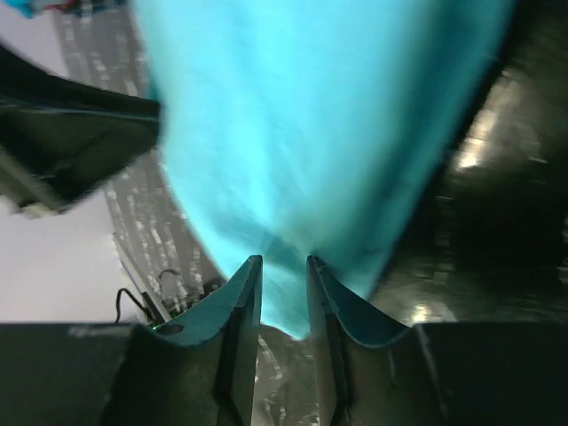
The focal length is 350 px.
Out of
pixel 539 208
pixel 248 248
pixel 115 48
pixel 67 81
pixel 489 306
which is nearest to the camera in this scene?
pixel 539 208

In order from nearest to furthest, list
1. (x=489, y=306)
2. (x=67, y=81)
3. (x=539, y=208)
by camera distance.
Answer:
1. (x=539, y=208)
2. (x=489, y=306)
3. (x=67, y=81)

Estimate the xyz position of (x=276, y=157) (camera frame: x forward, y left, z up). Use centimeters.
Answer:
(13.1, 0.4, 2.2)

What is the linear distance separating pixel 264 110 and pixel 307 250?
0.186 feet

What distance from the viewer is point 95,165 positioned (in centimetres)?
21.9

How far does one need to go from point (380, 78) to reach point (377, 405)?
8.6 cm

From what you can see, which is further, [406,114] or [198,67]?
[198,67]

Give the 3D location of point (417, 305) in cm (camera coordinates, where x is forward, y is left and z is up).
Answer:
(13.6, -5.1, -3.5)

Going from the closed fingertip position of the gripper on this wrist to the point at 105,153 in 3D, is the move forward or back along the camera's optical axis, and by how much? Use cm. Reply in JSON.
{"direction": "forward", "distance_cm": 6.8}

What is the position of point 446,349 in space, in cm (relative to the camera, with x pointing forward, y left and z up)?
(3.3, -1.5, -1.2)

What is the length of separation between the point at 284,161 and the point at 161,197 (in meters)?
0.28

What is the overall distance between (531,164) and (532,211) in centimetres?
1.3

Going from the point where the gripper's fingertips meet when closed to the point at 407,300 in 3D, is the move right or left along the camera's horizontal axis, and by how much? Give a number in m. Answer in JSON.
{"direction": "right", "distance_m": 0.050}

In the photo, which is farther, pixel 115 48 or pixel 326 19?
pixel 115 48

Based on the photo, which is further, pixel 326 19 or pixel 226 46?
pixel 226 46

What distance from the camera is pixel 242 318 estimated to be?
8.8 centimetres

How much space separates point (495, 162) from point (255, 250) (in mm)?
99

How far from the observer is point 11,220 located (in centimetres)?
66.3

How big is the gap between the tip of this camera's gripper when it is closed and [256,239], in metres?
0.02

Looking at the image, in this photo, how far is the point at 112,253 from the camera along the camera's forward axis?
0.84m

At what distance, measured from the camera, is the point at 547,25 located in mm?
78

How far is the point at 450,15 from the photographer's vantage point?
0.09 m

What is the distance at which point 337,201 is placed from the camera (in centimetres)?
12.3

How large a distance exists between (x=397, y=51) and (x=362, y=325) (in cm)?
7.5

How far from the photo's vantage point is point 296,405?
267 millimetres

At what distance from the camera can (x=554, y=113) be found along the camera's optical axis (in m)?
0.08

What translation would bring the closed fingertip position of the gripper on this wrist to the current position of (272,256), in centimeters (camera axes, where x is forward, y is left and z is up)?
(0.2, 0.5, 0.2)
